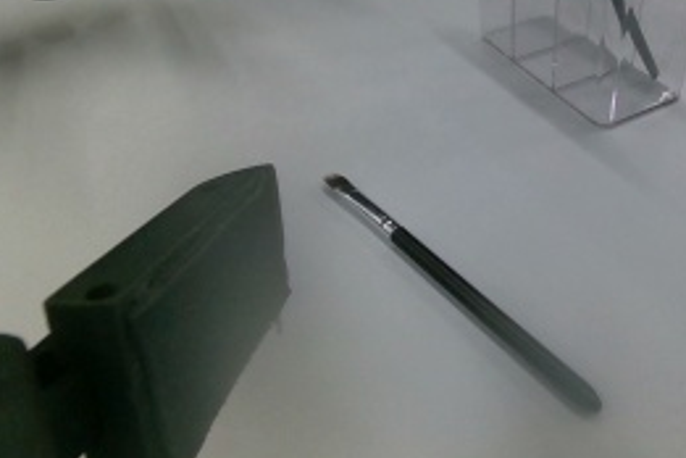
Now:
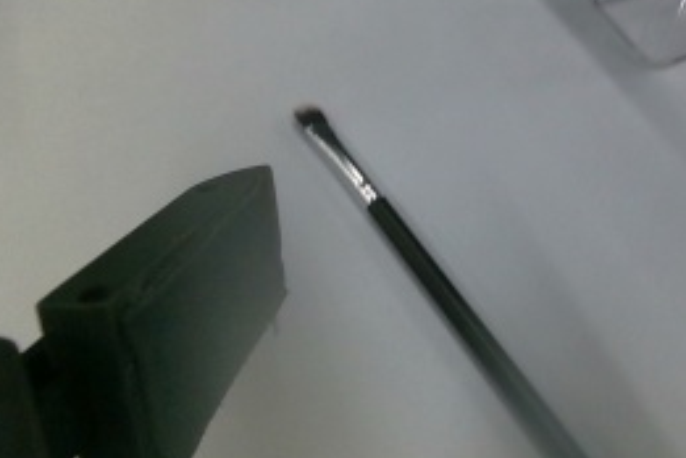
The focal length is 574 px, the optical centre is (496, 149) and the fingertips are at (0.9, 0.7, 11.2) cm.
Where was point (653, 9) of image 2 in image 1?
[595, 91]
